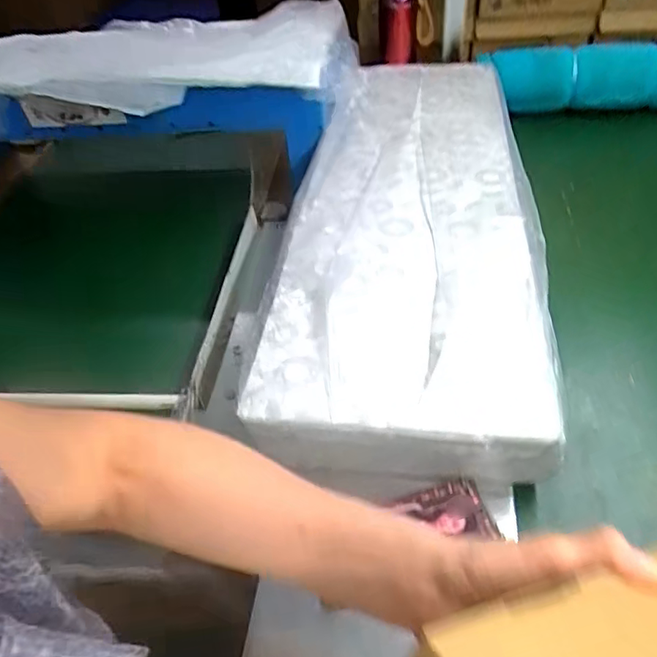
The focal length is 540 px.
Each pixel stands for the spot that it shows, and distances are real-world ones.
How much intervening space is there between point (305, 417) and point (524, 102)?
2.888 ft

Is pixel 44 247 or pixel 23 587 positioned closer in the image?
pixel 23 587

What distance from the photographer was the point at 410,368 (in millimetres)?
560

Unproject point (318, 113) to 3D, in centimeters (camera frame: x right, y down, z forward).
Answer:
(-1.5, -34.4, 88.2)

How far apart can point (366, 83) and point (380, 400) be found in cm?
68.7

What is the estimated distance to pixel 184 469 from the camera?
0.31 m

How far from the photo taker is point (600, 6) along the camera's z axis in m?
1.11

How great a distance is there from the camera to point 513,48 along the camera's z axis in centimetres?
115.9

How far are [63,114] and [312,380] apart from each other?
70.5 centimetres

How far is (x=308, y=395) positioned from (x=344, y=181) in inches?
15.14

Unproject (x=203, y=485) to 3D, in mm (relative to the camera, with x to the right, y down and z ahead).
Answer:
(-70, 88, 304)

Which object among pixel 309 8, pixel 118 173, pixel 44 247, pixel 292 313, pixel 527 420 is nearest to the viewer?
pixel 527 420

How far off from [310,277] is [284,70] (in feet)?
1.18

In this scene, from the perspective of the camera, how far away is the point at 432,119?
0.92 meters

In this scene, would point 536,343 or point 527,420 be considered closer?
point 527,420

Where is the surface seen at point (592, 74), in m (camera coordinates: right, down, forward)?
(0.523, -0.502, 1.081)

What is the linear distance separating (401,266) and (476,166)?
0.884ft

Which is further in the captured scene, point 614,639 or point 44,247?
point 44,247

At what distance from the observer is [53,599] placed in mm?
221

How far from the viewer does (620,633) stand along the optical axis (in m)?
0.22

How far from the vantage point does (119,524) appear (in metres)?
0.31

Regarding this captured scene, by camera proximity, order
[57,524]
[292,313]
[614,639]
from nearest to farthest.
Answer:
[614,639]
[57,524]
[292,313]

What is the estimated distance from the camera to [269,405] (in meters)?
0.53
